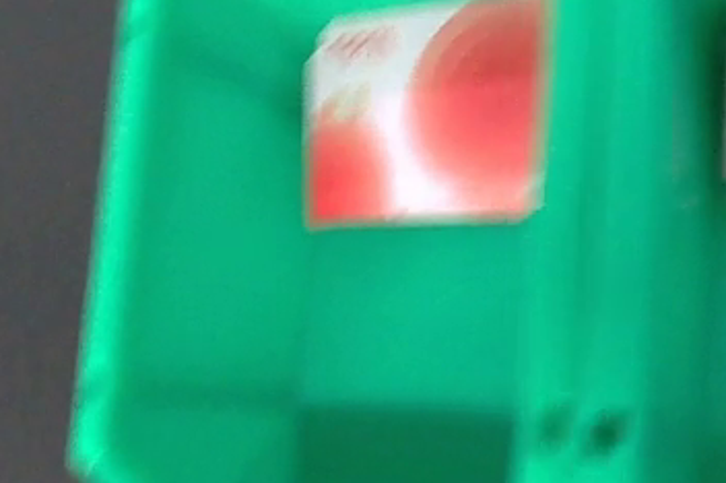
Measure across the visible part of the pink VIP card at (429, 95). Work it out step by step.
Physical span ≈ 6.1 cm
Edges: (427, 4), (434, 221)
Apparent span = √((434 - 427)² + (221 - 4)²) = 217 px
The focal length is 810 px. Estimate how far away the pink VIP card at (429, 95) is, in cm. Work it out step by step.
Depth = focal length × physical span / apparent span = 810 × 6.1 / 217 = 22.8 cm
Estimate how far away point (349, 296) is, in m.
0.25
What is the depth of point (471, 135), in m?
0.22
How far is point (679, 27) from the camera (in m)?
0.15
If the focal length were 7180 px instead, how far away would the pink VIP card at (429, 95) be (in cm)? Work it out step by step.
Depth = focal length × physical span / apparent span = 7180 × 6.1 / 217 = 201.8 cm
